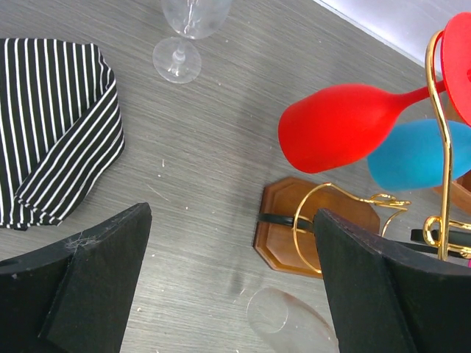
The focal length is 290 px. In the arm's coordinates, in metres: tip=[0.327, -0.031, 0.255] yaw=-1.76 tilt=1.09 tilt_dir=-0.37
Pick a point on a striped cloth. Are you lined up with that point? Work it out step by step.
Striped cloth: at (61, 128)
Spot straight below the gripper: (170, 221)
Error right in the picture ≈ -0.132 m
Error up in the picture ≈ 0.102 m
Picture right, in the arm's axes = (cos(yaw), sin(yaw)) = (cos(-1.76), sin(-1.76)) = (-0.188, -0.982)
Picture up, in the arm's axes = (-sin(yaw), cos(yaw)) = (0.982, -0.188)
Move = error right × picture right + error up × picture up = -0.132 × (-0.188, -0.982) + 0.102 × (0.982, -0.188) = (0.125, 0.110) m
Target = tip + move = (0.327, -0.031) + (0.125, 0.110) = (0.452, 0.079) m
Length of the move = √(0.125² + 0.110²) = 0.167 m
Lined up (within 0.02 m)? 0.167 ≥ 0.02, so no
